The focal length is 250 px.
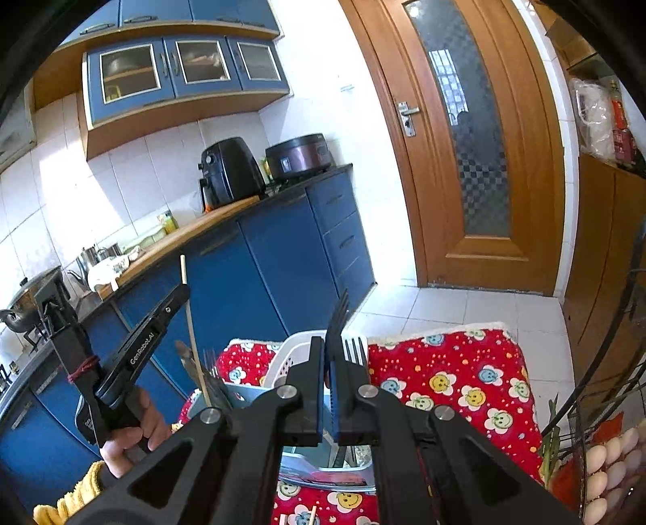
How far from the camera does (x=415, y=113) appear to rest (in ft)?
2.983

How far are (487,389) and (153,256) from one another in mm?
735

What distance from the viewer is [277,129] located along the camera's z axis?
1333 mm

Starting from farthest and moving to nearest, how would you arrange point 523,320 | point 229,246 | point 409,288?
point 409,288 > point 523,320 > point 229,246

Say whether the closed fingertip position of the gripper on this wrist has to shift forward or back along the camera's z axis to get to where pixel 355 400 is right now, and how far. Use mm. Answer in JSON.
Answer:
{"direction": "back", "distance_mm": 51}

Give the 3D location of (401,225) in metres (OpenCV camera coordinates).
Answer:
(0.433, -0.308, 1.307)

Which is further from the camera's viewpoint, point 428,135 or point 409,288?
point 409,288

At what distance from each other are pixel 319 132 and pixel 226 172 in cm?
65.5

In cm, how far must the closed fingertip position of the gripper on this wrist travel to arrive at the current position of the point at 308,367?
2.9

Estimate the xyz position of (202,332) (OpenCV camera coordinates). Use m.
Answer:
(-0.367, 0.157, 0.672)

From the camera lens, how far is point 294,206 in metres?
0.959

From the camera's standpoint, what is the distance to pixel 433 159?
1.006m

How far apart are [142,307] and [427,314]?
4.122ft

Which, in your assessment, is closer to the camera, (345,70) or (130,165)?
(130,165)

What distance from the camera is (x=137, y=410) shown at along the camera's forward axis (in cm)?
14.7

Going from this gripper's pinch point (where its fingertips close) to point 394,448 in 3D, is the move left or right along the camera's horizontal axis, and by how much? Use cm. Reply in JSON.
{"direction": "right", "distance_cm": 1.8}

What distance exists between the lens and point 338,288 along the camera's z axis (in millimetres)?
1270

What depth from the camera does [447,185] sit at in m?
1.043

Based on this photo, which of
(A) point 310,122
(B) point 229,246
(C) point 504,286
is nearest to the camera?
(B) point 229,246

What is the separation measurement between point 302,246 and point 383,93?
85.7 centimetres

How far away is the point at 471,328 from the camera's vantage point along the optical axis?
0.352 m

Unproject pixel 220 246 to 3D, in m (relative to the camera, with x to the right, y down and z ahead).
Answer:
(-0.317, -0.104, 0.710)

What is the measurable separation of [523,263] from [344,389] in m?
1.371

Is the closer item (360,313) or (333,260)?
(333,260)

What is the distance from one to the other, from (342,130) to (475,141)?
69.0cm

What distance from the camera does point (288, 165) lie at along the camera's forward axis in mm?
1083

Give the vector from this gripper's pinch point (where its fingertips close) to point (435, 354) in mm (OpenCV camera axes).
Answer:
(168, 76, 209)
